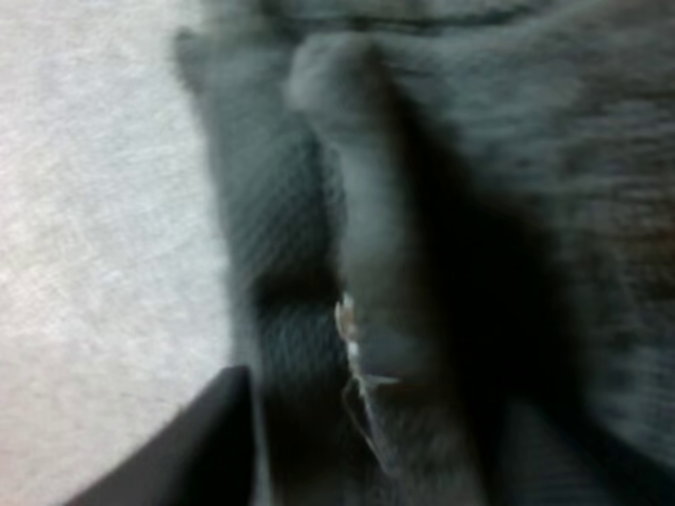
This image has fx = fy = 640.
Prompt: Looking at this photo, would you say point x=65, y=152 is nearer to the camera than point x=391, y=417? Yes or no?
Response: no

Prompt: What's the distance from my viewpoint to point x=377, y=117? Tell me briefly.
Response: Estimated at 11.1 cm.

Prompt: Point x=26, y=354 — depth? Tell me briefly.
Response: That's 22.4 cm.

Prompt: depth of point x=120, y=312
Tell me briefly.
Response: I'd say 18.8 cm.

